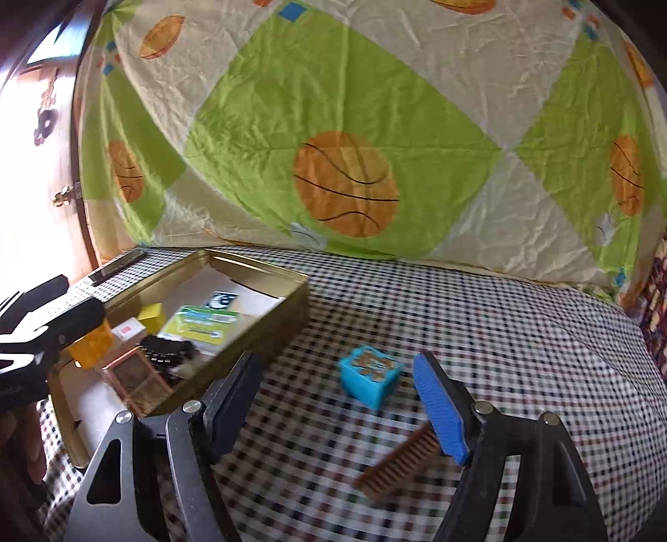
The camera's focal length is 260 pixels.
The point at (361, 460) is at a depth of 0.147 metres.
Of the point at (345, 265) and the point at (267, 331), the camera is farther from the point at (345, 265).
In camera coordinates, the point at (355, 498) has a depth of 0.121 metres.
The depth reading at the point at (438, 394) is 0.084 metres.
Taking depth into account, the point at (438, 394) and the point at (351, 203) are 0.316 metres apart.
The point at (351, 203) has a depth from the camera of 0.356 metres.
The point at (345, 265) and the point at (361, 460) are 0.303 metres apart.
